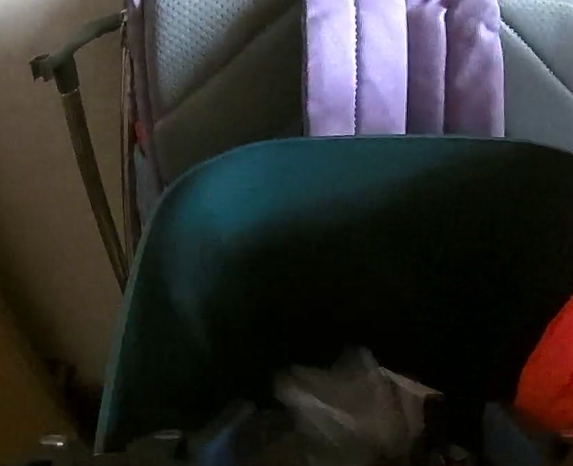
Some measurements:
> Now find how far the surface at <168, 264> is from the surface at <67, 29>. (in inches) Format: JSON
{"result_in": 14.7}
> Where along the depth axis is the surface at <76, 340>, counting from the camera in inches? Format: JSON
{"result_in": 29.0}
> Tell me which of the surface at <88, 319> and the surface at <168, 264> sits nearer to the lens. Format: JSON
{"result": "surface at <168, 264>"}
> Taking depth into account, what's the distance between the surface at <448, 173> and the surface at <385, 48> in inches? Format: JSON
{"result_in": 2.8}
